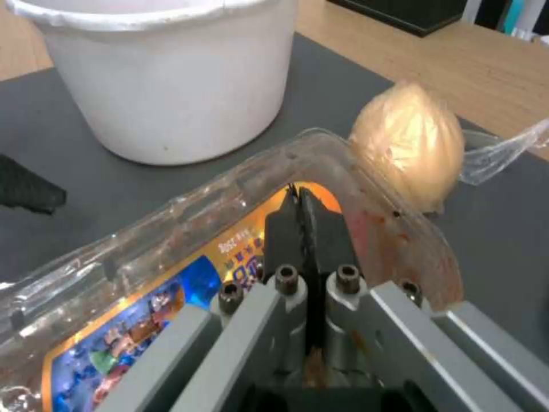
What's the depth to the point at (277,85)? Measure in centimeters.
24.3 centimeters

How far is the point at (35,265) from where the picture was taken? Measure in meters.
0.171 meters

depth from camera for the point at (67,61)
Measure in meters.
0.176 meters

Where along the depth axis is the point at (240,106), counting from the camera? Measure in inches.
8.6 inches

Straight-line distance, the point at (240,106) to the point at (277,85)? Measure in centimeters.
4.3 centimeters

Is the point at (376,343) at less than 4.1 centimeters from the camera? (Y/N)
N

